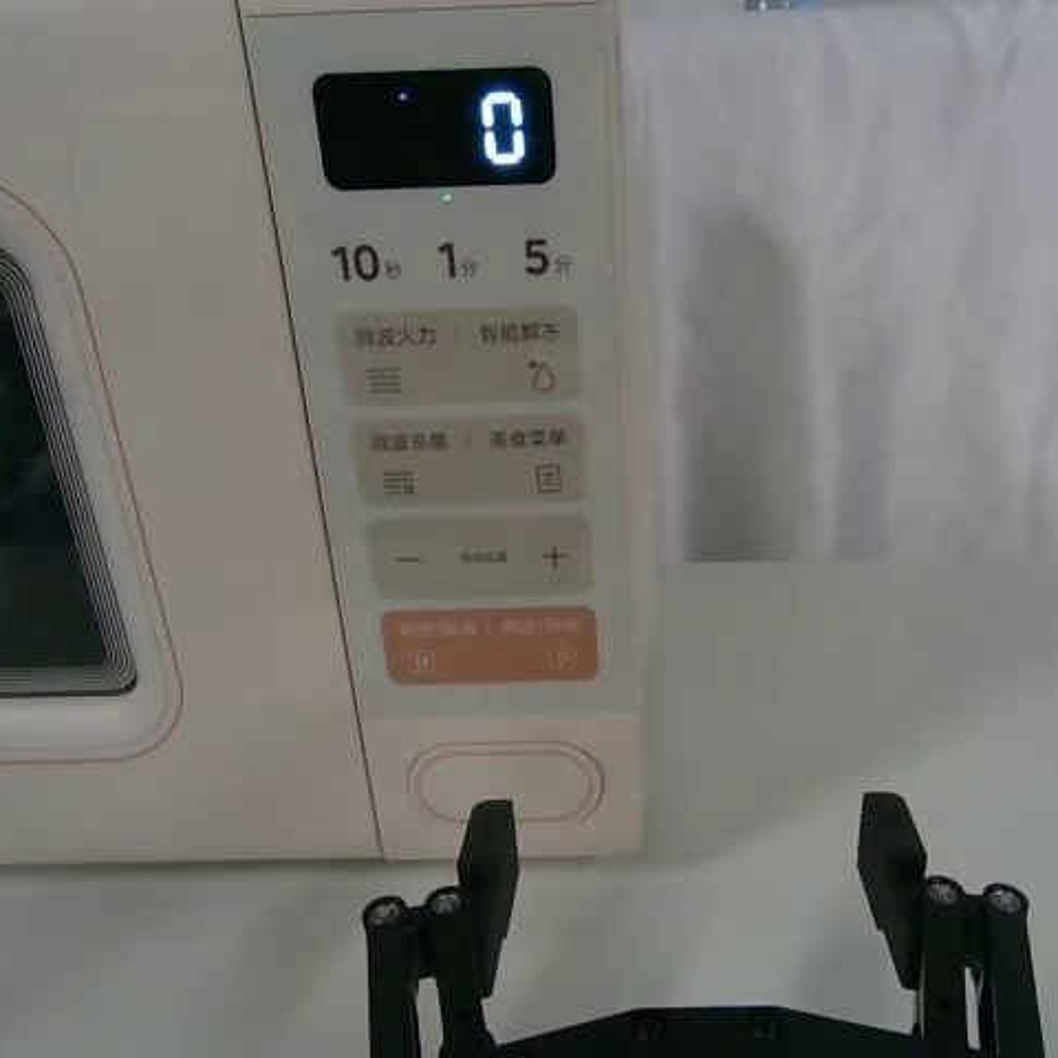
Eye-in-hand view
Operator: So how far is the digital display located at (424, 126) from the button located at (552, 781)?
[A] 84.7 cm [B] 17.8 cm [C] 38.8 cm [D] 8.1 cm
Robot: [B]
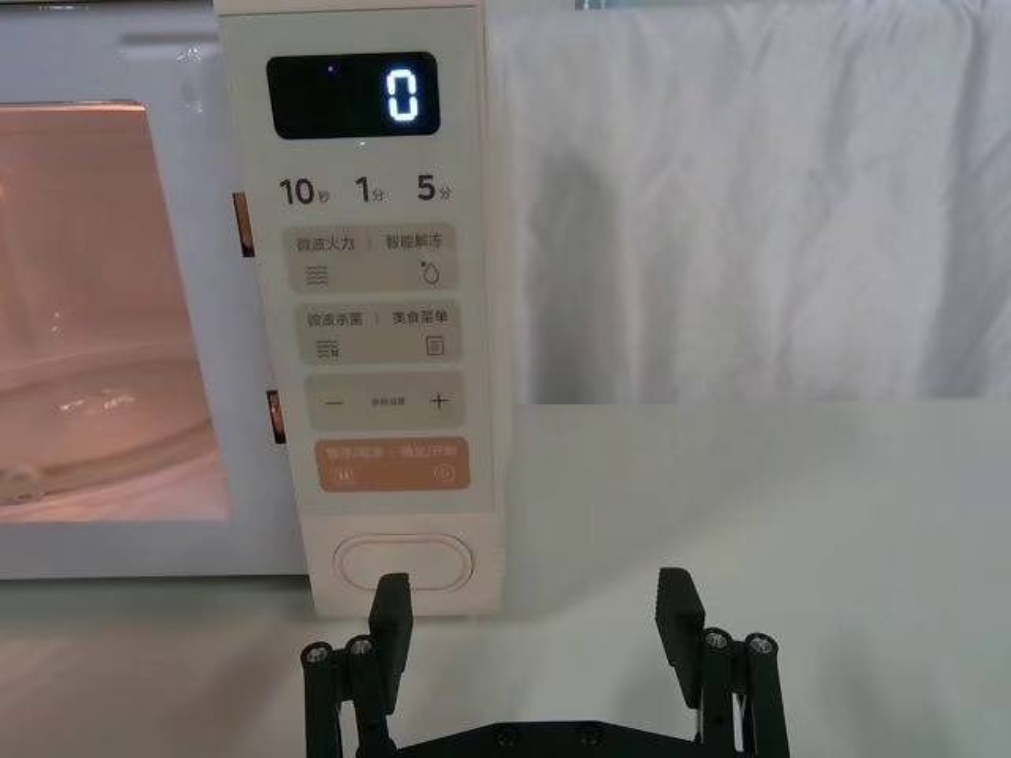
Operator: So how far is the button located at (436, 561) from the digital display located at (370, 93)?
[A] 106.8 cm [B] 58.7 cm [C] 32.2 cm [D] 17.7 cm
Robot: [D]
